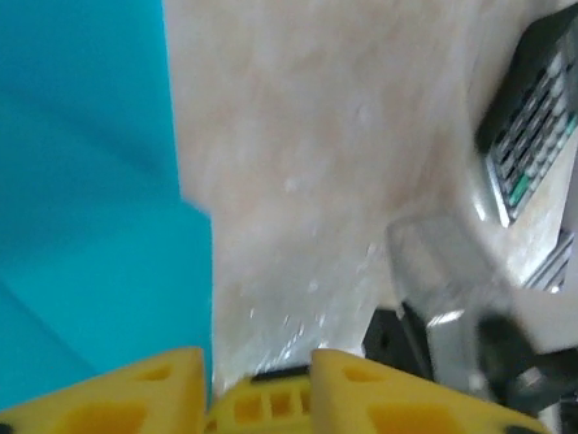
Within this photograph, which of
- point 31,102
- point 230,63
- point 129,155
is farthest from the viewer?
point 230,63

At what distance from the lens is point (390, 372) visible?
83 millimetres

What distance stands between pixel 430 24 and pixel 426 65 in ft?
0.066

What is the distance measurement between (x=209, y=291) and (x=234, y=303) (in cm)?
1.6

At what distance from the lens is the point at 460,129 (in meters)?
0.312

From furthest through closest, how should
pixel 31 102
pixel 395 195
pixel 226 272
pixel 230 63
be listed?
pixel 395 195
pixel 226 272
pixel 230 63
pixel 31 102

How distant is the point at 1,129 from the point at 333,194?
5.58 inches

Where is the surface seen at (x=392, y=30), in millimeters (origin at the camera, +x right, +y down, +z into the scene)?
(46, -82, 224)

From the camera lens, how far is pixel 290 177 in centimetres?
19.7

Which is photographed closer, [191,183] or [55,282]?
[55,282]

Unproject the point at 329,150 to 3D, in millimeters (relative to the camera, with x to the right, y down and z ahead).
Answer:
(16, -28, 212)

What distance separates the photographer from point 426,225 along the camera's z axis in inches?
6.39

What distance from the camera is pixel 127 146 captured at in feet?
0.446

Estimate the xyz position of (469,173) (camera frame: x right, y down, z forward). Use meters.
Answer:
(0.118, -0.029, 0.342)

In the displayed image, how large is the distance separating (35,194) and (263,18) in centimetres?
9.1

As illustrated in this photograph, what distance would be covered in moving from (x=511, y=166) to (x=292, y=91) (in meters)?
0.224

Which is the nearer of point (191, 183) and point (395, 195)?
point (191, 183)

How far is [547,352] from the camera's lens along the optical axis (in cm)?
13.6

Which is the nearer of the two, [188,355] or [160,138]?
[188,355]

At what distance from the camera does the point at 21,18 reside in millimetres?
106

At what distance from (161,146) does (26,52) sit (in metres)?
0.046

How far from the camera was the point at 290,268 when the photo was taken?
0.213 metres

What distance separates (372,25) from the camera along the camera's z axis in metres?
0.212
